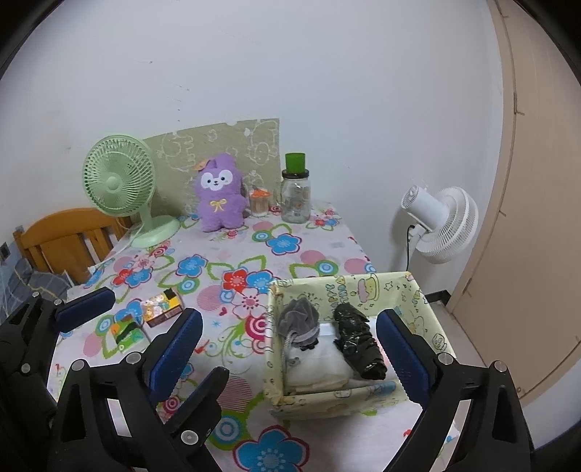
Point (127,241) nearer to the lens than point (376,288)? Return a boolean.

false

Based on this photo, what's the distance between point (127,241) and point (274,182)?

51.6 cm

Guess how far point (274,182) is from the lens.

69.7 cm

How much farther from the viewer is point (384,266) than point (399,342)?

88.1 cm

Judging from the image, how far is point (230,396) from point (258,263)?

28.6 cm

